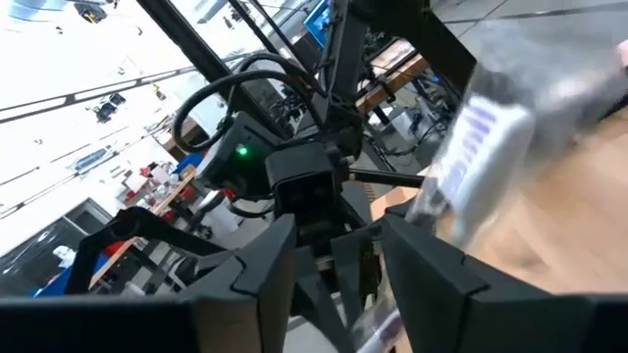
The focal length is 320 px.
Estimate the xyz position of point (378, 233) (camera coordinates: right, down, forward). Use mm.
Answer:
(47, 43, 227)

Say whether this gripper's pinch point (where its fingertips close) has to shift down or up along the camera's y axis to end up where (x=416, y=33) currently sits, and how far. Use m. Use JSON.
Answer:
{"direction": "up", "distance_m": 0.224}

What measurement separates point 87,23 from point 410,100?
3294 millimetres

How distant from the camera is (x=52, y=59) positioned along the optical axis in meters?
3.01

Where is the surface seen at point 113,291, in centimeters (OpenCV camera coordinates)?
(-197.4, 116.9, 313.0)

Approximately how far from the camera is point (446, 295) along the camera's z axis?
0.07m

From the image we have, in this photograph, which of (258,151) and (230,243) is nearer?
(258,151)

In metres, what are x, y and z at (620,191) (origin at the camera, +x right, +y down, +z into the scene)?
(0.403, 0.024, 0.414)

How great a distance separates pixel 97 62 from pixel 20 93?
0.90m

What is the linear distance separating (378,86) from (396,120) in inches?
52.07

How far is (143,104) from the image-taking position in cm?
521.9

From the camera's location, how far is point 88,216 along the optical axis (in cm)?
503.4

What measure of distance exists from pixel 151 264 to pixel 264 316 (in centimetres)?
415.0

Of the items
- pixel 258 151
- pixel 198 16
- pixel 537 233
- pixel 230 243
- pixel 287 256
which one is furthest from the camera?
pixel 198 16

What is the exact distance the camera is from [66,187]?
4.82m

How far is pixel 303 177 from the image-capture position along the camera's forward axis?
230mm

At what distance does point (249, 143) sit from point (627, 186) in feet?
1.60

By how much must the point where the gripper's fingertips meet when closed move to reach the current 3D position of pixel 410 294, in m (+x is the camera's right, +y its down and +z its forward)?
(0.015, 0.013, -0.026)

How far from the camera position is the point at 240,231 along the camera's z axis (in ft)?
13.70

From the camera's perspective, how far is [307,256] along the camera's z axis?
0.22 m

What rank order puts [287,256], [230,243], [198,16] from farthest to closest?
[198,16]
[230,243]
[287,256]

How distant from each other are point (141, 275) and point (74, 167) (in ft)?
8.40

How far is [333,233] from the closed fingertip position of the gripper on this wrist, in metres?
0.12

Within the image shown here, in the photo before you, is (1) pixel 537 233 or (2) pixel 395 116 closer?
(1) pixel 537 233

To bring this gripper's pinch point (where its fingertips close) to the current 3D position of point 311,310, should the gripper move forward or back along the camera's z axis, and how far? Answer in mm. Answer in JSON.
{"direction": "forward", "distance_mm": 91}

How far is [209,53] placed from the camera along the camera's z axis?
53.2 cm
